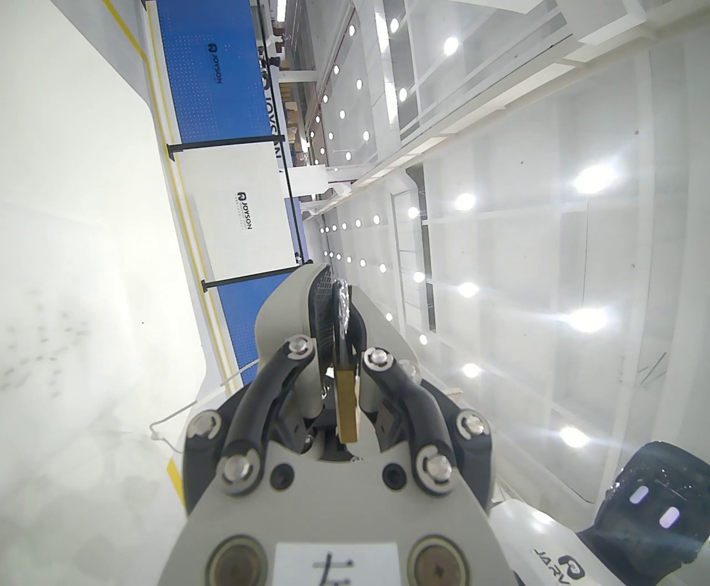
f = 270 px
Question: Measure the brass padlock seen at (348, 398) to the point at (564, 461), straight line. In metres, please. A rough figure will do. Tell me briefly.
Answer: Somewhere around 5.5 meters.

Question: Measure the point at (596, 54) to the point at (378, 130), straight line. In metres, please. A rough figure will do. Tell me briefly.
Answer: Somewhere around 3.6 meters.

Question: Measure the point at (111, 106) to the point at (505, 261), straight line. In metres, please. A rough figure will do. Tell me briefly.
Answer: Somewhere around 4.6 meters.

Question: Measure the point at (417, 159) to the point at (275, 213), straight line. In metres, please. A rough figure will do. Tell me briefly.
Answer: Somewhere around 3.5 meters.

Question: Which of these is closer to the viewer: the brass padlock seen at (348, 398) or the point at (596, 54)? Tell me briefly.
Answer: The brass padlock seen at (348, 398) sits closer.

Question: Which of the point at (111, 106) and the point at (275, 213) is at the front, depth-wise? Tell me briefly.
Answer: The closer one is the point at (111, 106).

